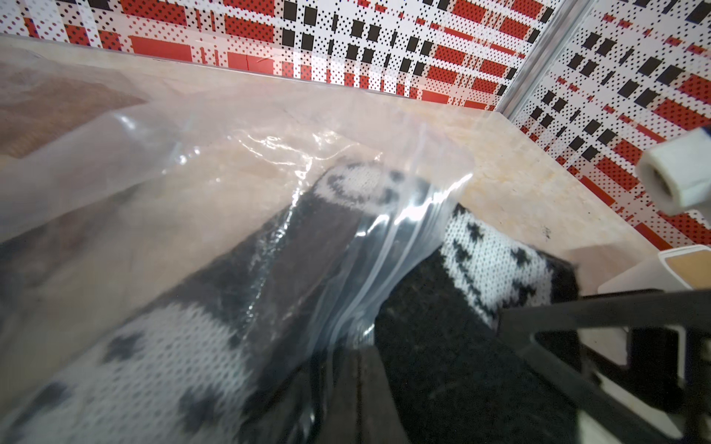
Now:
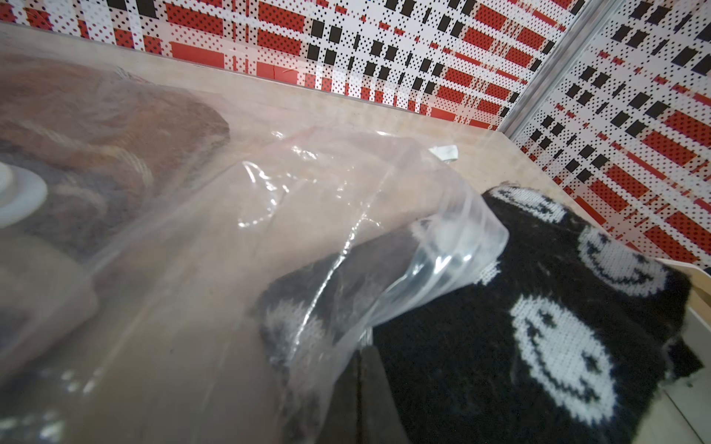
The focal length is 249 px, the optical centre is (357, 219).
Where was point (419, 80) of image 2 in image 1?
[407, 61]
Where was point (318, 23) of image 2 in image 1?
[290, 4]
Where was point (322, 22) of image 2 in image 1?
[295, 3]
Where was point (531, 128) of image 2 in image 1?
[531, 106]
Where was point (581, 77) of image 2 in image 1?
[584, 45]
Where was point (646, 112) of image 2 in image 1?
[657, 79]
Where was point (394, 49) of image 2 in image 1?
[377, 28]
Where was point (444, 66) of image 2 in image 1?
[433, 43]
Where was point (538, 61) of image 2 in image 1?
[536, 31]
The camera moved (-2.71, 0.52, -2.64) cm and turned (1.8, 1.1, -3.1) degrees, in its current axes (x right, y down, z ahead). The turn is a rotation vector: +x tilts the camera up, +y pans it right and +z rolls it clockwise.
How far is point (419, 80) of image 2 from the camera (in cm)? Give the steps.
Same point in image 1: (407, 61)
Lens distortion: small, but non-square pixels can throw off triangulation
Estimated depth ≈ 52.2 cm
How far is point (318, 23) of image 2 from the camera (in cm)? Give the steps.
Same point in image 1: (290, 4)
Lens distortion: small, but non-square pixels can throw off triangulation
Estimated depth ≈ 40.2 cm
